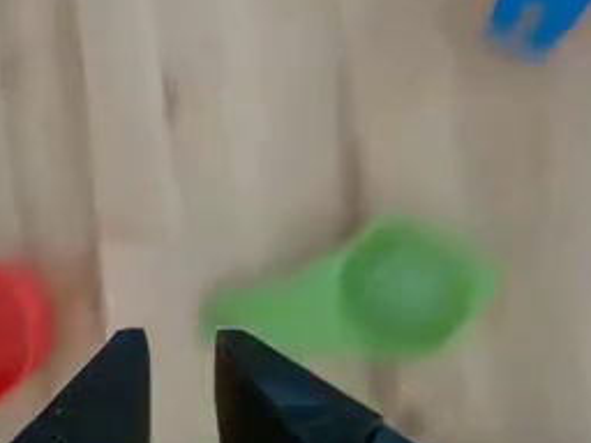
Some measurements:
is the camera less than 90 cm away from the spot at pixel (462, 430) Yes
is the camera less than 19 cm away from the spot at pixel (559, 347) No
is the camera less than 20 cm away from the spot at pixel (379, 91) No
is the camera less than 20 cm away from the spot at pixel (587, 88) No
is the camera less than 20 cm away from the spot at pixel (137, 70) No
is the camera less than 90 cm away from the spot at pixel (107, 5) Yes
